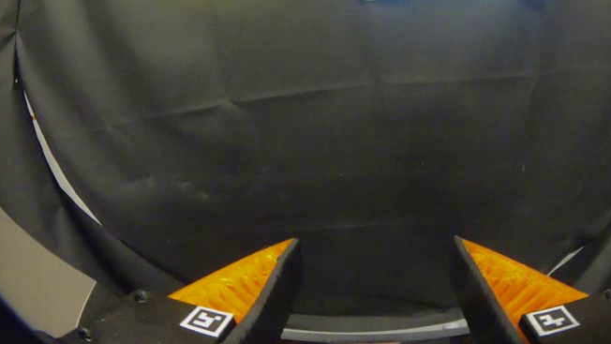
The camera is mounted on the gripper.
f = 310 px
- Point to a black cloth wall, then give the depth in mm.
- (x=375, y=131), 587 mm
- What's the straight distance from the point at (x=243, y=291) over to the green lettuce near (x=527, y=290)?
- The camera can't see the green lettuce from here.
